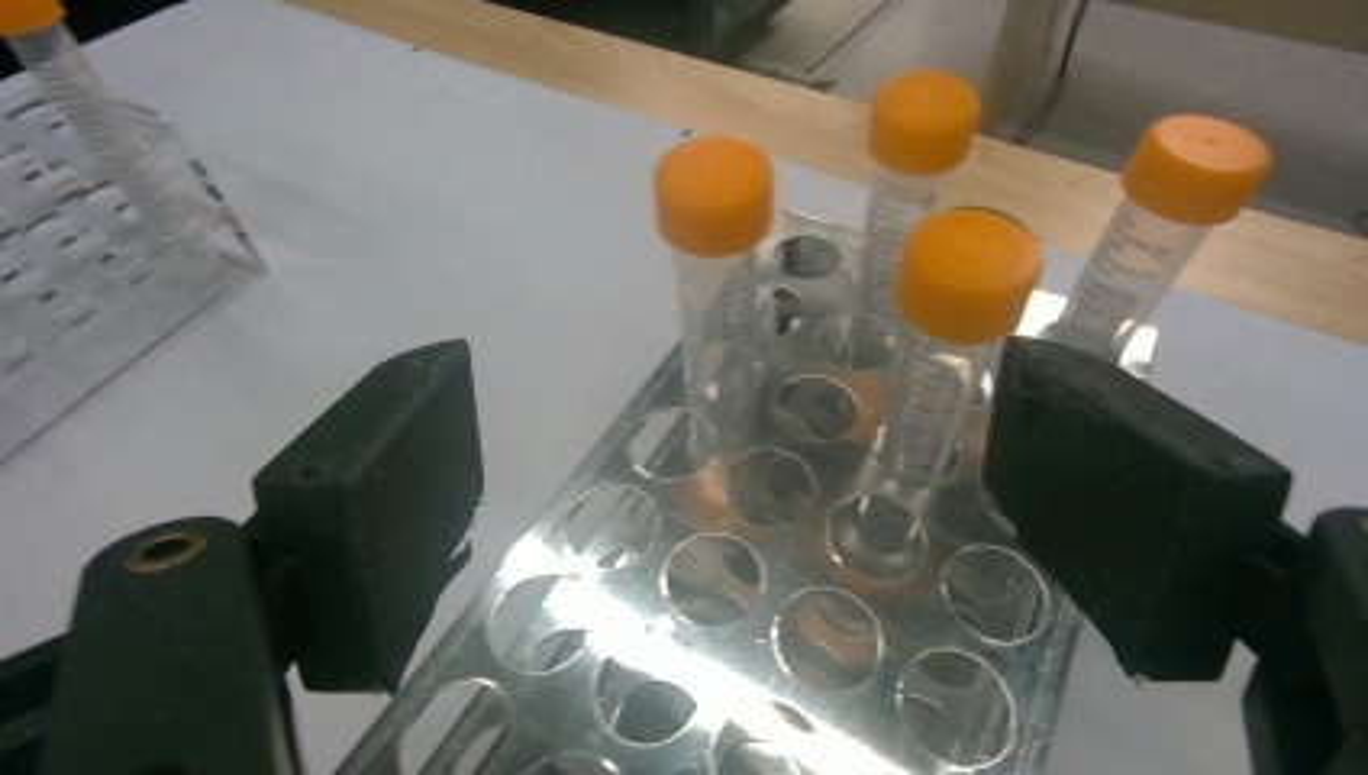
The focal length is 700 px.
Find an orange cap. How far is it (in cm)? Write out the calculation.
Position in the image: (1198, 166)
Edge pixels: (1173, 217), (1222, 119)
Apparent size = √((1222 − 1173)² + (217 − 119)²) = 110 px
Real size ≈ 2.1 cm
Depth = focal length × real size / apparent size = 700 × 2.1 / 110 = 13.4 cm
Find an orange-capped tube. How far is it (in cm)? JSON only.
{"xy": [714, 172], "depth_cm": 11.9}
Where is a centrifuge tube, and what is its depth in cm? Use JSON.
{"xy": [972, 256], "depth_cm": 10.7}
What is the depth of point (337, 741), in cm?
18.7
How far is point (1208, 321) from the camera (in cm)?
26.9
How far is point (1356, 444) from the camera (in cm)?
23.3
